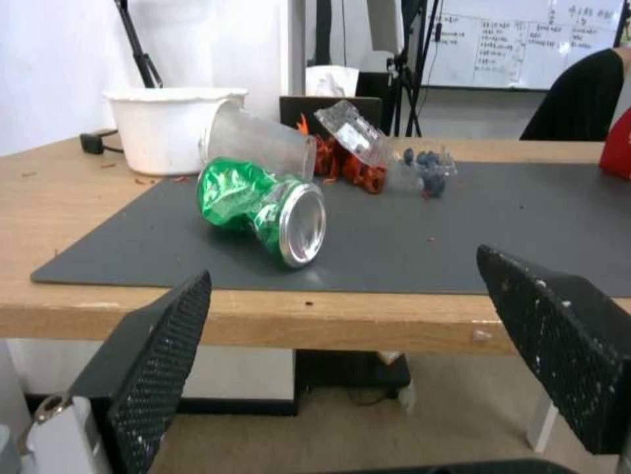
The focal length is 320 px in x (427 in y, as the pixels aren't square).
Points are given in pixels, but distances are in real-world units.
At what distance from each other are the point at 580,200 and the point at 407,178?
0.794ft

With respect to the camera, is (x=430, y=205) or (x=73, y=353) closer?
(x=430, y=205)

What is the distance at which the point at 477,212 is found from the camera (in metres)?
0.394

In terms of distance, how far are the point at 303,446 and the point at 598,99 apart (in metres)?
1.799

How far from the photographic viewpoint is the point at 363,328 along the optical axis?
0.227m

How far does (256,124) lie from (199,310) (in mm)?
355

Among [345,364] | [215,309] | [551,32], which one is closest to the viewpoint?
[215,309]

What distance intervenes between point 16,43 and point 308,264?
0.948m

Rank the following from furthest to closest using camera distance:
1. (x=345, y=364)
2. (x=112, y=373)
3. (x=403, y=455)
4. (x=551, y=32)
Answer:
(x=551, y=32) → (x=345, y=364) → (x=403, y=455) → (x=112, y=373)

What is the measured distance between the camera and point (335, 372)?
1224 millimetres

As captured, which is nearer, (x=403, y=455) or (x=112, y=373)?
(x=112, y=373)

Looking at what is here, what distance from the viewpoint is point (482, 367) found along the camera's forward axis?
1.356 meters

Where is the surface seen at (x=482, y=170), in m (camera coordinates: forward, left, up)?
(0.564, -0.295, 0.091)

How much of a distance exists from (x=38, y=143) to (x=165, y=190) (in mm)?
670

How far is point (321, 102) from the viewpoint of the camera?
701 mm

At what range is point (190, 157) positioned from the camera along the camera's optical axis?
48.4 cm

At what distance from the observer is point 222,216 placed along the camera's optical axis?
0.993ft

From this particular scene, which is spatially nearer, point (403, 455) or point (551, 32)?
point (403, 455)

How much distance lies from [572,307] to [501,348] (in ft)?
0.565

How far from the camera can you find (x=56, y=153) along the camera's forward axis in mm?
607

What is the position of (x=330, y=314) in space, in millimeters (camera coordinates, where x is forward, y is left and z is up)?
(227, -11, -40)

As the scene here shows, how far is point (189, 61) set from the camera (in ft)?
2.572

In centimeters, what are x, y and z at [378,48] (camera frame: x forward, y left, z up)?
(152.1, -30.0, 68.3)
